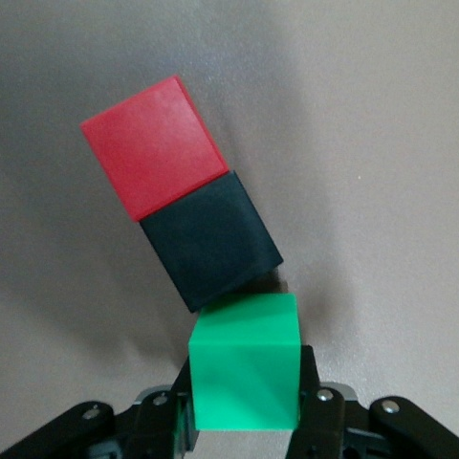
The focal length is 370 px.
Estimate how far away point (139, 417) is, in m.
0.106
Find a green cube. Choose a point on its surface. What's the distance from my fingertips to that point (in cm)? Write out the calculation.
Where the fingertips would meet: at (251, 365), depth: about 16.4 cm
Green cube: at (245, 344), depth: about 11.0 cm
Forward = object depth - fingertip depth = 11.0 - 16.4 = -5.4 cm
Right of the fingertips: about 0.2 cm
Down from the fingertips: about -2.6 cm
Total distance = sqrt(forward^2 + right^2 + down^2) = sqrt((-5.4)^2 + 0.2^2 + (-2.6)^2) = 6.0 cm
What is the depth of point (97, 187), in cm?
14.8
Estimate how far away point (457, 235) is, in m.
0.162
